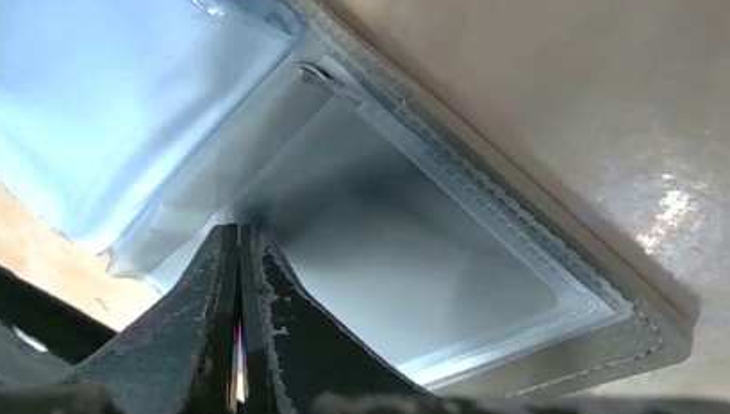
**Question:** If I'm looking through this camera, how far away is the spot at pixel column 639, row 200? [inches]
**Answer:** 4.5 in

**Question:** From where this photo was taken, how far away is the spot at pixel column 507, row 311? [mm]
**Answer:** 136 mm

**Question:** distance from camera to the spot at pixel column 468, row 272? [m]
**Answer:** 0.133 m

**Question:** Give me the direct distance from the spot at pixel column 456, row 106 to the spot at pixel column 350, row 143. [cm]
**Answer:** 1.8 cm

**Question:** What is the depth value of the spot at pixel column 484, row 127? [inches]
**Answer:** 4.5 in

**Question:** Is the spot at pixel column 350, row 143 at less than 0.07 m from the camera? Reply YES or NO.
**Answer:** NO

